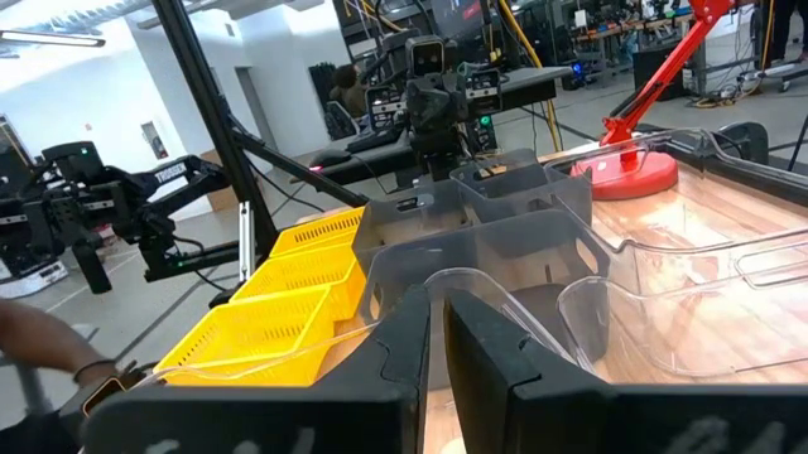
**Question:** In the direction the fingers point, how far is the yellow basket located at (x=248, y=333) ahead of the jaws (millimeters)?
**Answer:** 312

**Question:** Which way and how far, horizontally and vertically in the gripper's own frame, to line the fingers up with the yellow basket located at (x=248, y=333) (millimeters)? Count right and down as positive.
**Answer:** -192, 228

